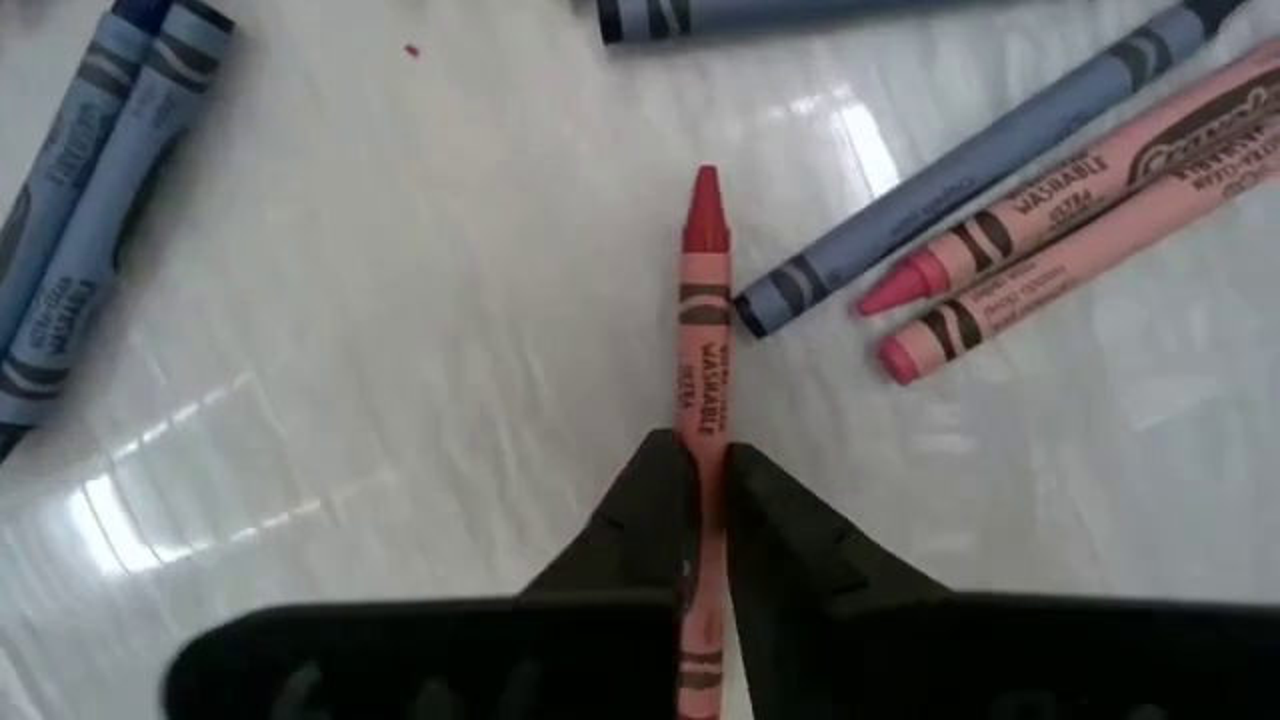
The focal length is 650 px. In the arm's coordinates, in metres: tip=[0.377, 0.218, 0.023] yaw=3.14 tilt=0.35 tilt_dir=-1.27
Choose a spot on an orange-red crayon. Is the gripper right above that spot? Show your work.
Orange-red crayon: at (705, 253)
Where the gripper would land: (706, 473)
Gap right in the picture ≈ 0.000 m
Gap up in the picture ≈ 0.036 m
Picture right, in the arm's axes = (cos(yaw), sin(yaw)) = (cos(3.14), sin(3.14)) = (-1.000, 0.002)
Picture up, in the arm's axes = (-sin(yaw), cos(yaw)) = (-0.002, -1.000)
Move = gap right * picture right + gap up * picture up = 0.000 * (-1.000, 0.002) + 0.036 * (-0.002, -1.000) = (0.000, -0.036) m
New position = tip + move = (0.377, 0.218) + (0.000, -0.036) = (0.377, 0.182) m
Length of the move = sqrt(0.000^2 + (-0.036)^2) = 0.036 m
Lined up (within 0.02 m)? 0.036 >= 0.02, so no
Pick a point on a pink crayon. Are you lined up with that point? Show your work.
Pink crayon: at (1215, 109)
Where the gripper would land: (706, 473)
Gap right in the picture ≈ 0.073 m
Gap up in the picture ≈ 0.056 m
Picture right, in the arm's axes = (cos(yaw), sin(yaw)) = (cos(3.14), sin(3.14)) = (-1.000, 0.002)
Picture up, in the arm's axes = (-sin(yaw), cos(yaw)) = (-0.002, -1.000)
Move = gap right * picture right + gap up * picture up = 0.073 * (-1.000, 0.002) + 0.056 * (-0.002, -1.000) = (-0.073, -0.056) m
New position = tip + move = (0.377, 0.218) + (-0.073, -0.056) = (0.304, 0.162) m
Length of the move = sqrt((-0.073)^2 + (-0.056)^2) = 0.092 m
Lined up (within 0.02 m)? 0.092 >= 0.02, so no
